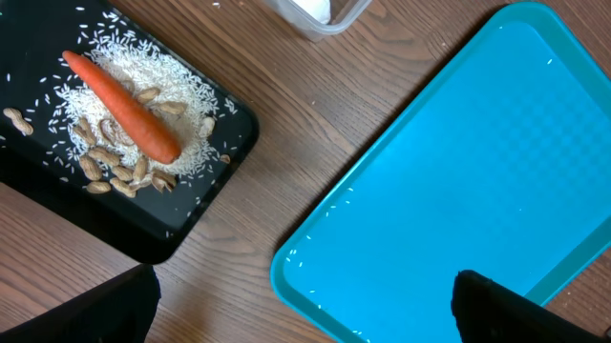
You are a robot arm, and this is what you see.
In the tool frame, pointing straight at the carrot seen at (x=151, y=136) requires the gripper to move down.
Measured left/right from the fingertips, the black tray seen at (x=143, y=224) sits 6.8 inches to the left.
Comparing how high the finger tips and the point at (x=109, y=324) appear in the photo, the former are higher.
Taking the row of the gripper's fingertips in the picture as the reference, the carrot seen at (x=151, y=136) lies above it.
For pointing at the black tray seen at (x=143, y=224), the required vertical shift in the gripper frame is down.
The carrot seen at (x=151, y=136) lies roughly 9.4 inches from the fingertips.
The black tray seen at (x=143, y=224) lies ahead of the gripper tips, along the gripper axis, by 7.8 inches.
